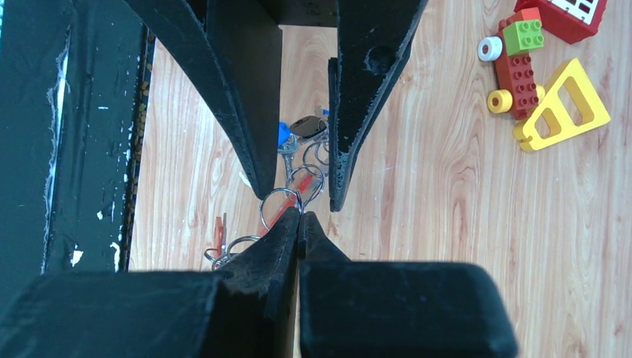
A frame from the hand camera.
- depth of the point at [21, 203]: 293 millimetres.
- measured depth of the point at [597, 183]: 427 millimetres.
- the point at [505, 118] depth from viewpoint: 401 millimetres.
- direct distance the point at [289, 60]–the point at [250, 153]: 254 millimetres.
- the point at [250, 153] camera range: 124 millimetres.
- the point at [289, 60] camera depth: 349 millimetres.
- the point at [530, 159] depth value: 406 millimetres.
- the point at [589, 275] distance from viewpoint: 421 millimetres.
